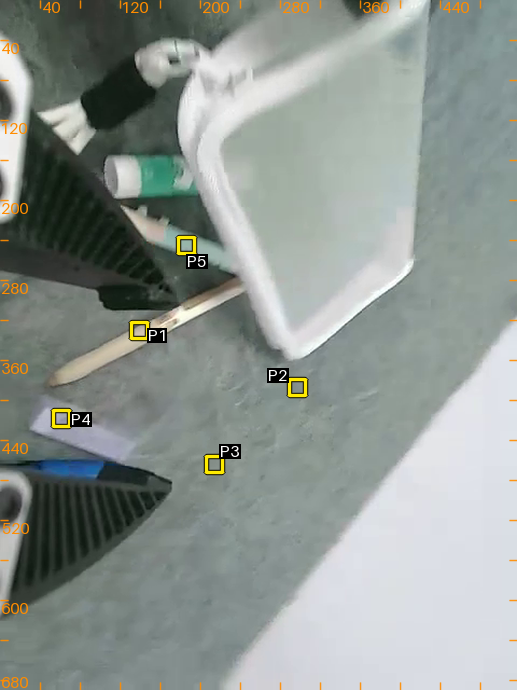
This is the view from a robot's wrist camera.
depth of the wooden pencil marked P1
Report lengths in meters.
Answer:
It's about 0.285 m away.
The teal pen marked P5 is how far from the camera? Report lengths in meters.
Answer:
Looks like 0.283 m.
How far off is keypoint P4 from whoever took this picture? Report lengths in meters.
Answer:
About 0.284 m from the camera.
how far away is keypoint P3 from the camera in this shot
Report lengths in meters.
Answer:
Depth: 0.374 m.
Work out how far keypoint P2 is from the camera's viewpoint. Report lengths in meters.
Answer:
Approximately 0.403 m.
